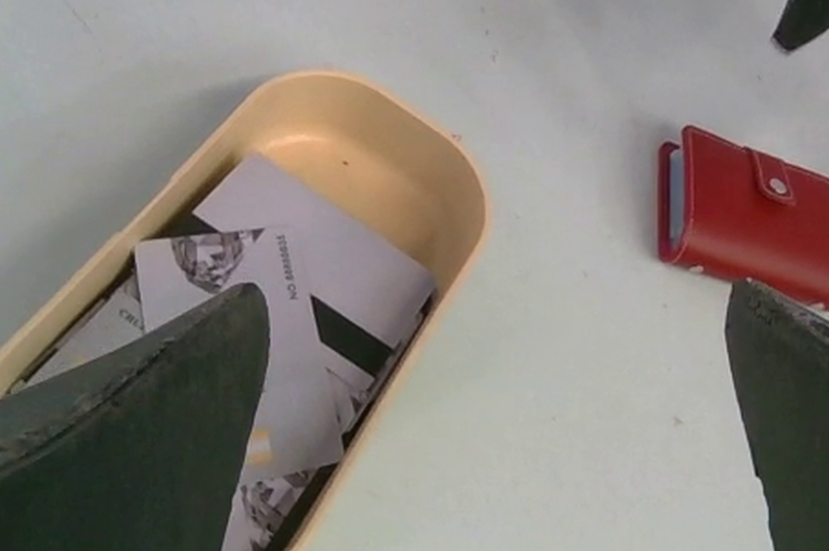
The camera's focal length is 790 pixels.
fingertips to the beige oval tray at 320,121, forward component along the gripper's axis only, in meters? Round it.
0.15 m.

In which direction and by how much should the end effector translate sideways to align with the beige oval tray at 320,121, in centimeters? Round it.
7 cm to the left.

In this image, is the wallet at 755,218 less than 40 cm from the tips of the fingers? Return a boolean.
True

